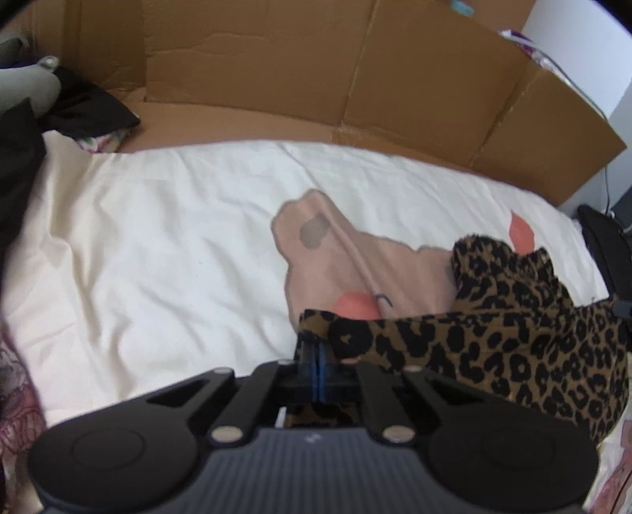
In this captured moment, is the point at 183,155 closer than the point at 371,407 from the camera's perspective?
No

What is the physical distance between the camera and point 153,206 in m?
0.199

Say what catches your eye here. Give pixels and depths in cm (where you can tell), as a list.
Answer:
- flattened cardboard panel (360, 80): 31.2 cm
- leopard-print garment (525, 340)
- cream sheet (158, 245): 18.5 cm

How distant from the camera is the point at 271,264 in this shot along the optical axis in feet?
0.660

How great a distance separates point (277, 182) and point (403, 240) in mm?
120

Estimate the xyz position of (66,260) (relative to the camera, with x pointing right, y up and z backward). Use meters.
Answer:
(-0.176, 0.009, -0.151)

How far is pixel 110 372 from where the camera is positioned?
5.30 inches

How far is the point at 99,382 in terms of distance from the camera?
5.07 inches

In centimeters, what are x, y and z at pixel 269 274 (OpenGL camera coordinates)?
(-3.0, -0.1, -19.6)

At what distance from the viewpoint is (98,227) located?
0.578 feet

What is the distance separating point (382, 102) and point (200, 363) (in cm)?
36.7

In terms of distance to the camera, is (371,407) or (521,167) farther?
(521,167)

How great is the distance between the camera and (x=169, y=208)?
0.202 m

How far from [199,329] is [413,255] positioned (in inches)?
7.09

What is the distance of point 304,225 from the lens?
225 millimetres

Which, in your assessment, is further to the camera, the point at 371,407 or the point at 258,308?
the point at 258,308

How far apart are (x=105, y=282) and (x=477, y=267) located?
10.91 inches

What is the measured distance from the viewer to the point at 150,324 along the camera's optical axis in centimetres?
15.8
